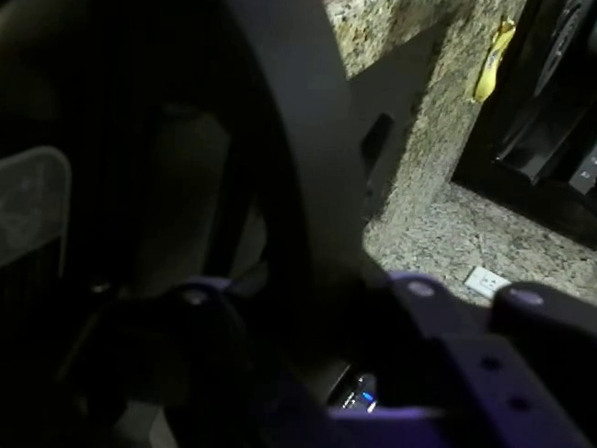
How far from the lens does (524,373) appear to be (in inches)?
4.07

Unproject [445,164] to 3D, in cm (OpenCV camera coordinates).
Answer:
(27.8, -11.7, 136.1)

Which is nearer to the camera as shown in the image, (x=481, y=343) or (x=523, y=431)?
(x=523, y=431)

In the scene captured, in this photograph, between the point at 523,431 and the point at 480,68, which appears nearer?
the point at 523,431

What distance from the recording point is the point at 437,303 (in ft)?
0.43

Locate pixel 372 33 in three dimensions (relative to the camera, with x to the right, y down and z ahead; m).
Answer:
(0.072, -0.193, 0.697)

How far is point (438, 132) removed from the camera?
116.6 centimetres

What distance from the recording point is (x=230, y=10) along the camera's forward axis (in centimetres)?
11.4

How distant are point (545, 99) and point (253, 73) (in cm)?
159.5

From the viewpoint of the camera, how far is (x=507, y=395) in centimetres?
9.8

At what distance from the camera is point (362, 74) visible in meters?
0.74

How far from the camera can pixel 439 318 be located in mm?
125

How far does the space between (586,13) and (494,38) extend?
481 mm

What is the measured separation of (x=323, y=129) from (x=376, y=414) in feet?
0.17

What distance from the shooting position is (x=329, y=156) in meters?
0.12

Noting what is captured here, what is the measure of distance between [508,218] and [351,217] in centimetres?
139.2

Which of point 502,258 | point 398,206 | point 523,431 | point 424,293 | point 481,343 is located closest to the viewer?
point 523,431

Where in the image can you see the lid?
(319, 107)
